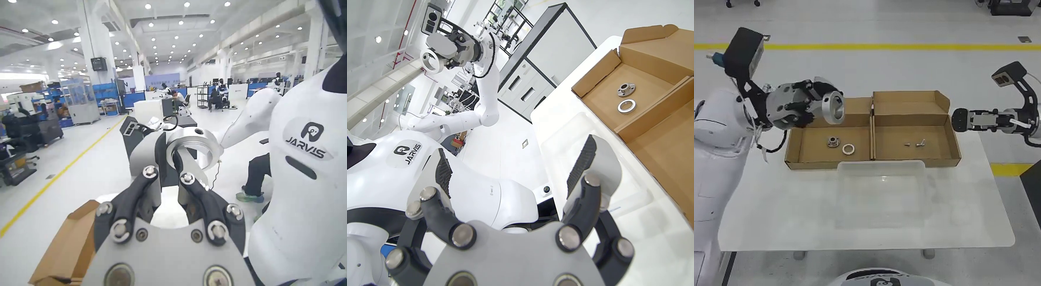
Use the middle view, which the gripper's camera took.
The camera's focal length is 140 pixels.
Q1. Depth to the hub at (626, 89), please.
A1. 0.47 m

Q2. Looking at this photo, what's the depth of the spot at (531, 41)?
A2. 0.85 m

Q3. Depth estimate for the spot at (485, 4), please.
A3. 3.94 m

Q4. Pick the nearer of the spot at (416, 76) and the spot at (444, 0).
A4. The spot at (444, 0)

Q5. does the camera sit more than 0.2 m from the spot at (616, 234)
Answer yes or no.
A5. No

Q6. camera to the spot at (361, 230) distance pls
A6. 0.27 m

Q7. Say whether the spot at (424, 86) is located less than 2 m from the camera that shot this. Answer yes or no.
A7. No

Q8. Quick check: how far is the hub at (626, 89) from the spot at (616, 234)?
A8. 0.55 m

